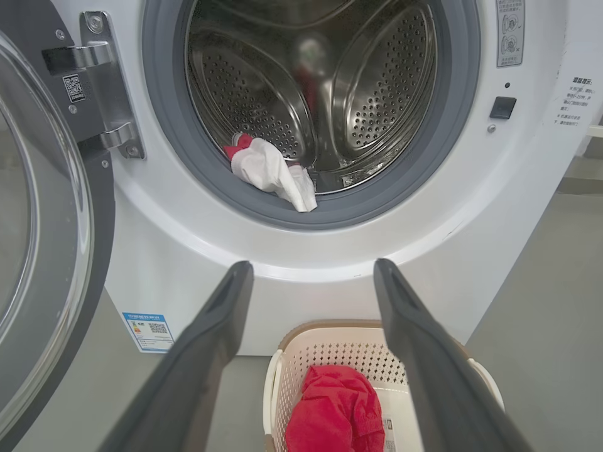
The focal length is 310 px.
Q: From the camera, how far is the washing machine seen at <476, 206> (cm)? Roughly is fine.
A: Roughly 37 centimetres from the viewpoint.
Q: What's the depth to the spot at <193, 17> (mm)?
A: Maybe 329 millimetres.
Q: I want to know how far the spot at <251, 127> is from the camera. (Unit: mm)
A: Roughly 446 millimetres.
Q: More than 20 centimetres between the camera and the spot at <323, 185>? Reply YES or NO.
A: YES.
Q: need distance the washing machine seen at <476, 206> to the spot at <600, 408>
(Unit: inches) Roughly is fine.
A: About 20 inches apart.
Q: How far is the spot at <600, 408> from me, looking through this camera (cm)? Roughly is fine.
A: That's 50 centimetres.
